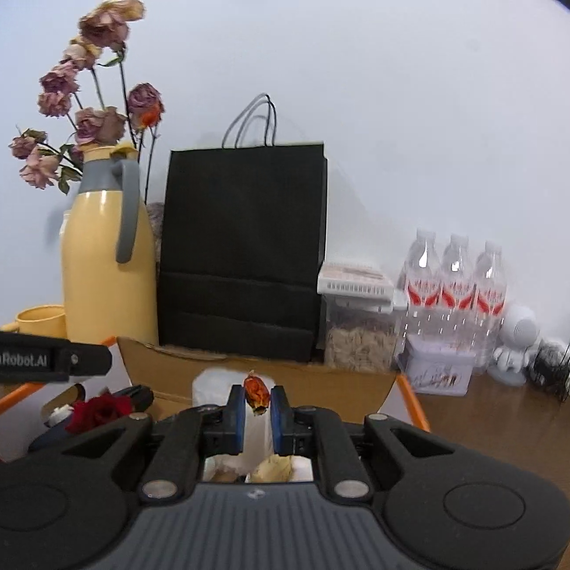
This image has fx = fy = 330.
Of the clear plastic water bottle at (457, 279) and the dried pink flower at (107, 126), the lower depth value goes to the dried pink flower.
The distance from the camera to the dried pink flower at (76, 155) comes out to 40 centimetres.
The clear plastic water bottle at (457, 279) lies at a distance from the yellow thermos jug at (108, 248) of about 51 centimetres.
